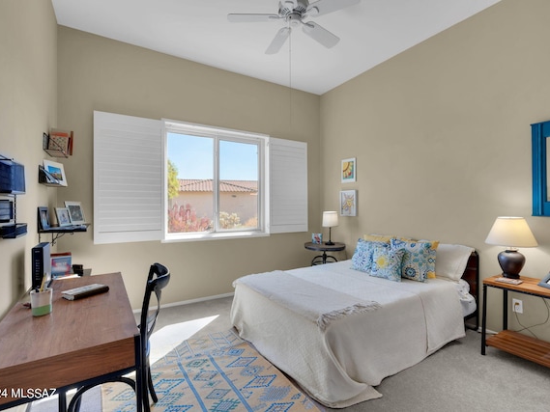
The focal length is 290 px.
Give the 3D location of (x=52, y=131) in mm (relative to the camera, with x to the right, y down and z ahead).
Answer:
(-2010, -675, 2692)

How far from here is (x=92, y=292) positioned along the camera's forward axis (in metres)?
1.74

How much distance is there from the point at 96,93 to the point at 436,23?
373 cm

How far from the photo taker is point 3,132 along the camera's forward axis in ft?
5.13

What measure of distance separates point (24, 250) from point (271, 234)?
2967mm

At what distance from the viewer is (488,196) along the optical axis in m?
2.81

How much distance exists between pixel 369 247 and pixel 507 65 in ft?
7.12

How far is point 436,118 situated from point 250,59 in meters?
2.36

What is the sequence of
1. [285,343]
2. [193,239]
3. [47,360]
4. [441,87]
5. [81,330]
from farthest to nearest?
[193,239] → [441,87] → [285,343] → [81,330] → [47,360]

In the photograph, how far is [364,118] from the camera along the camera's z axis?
13.6 feet

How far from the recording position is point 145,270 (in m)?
3.52

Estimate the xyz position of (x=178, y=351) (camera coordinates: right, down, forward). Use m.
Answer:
(-0.84, 1.28, 2.58)

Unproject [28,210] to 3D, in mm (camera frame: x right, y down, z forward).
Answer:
(-1696, 33, 2053)

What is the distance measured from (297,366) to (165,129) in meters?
3.08

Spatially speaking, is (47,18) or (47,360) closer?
(47,360)

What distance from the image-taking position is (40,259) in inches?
70.6

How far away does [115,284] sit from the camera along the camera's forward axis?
197 centimetres

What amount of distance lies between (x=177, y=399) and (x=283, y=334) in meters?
0.83

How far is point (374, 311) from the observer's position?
7.00 ft

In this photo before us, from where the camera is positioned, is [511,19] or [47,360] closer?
[47,360]

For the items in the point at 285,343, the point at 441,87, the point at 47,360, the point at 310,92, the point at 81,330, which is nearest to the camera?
the point at 47,360

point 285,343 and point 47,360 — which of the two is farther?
point 285,343

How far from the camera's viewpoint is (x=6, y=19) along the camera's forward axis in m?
1.59
